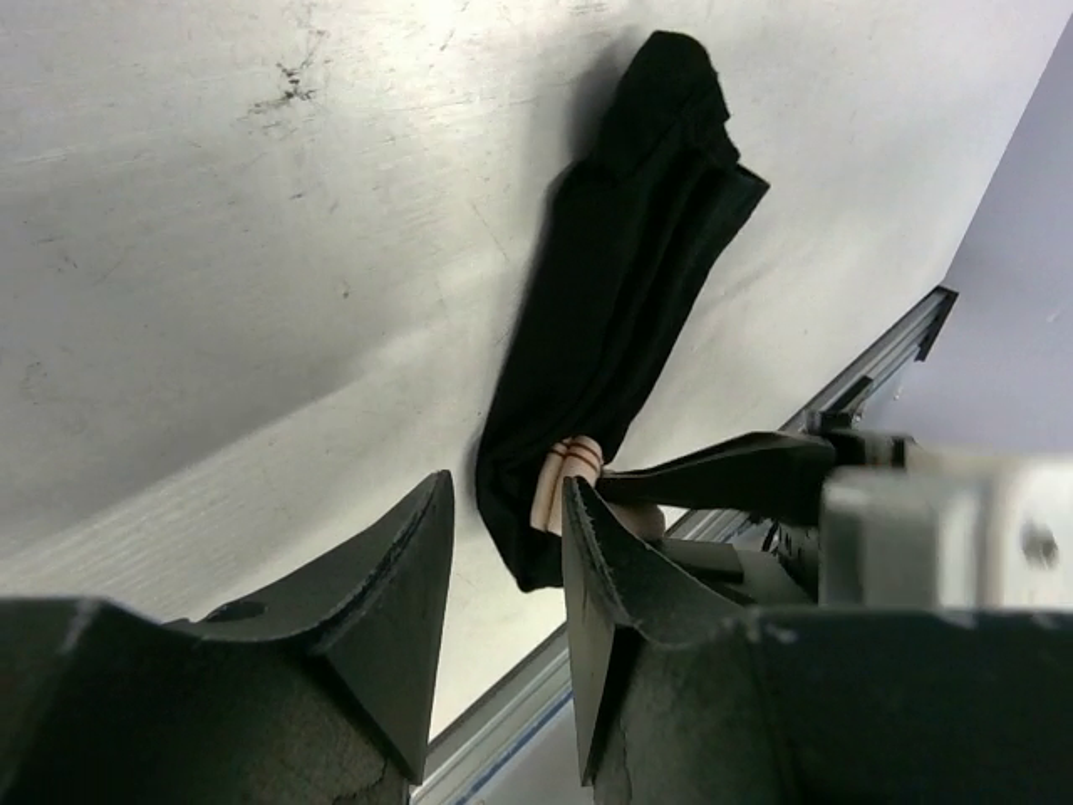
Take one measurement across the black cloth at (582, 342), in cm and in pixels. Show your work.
Actual size ≈ 15.3 cm
Edges: (487, 526), (717, 84)
Size in pixels = √((717 - 487)² + (526 - 84)²) = 498 px
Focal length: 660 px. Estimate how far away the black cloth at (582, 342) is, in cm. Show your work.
Depth = focal length × actual size / size in pixels = 660 × 15.3 / 498 = 20.3 cm
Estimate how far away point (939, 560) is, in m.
0.110
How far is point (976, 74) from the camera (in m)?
0.429
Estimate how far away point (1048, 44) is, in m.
0.531
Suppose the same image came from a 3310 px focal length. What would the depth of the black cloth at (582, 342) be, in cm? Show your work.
Depth = focal length × actual size / size in pixels = 3310 × 15.3 / 498 = 101.7 cm
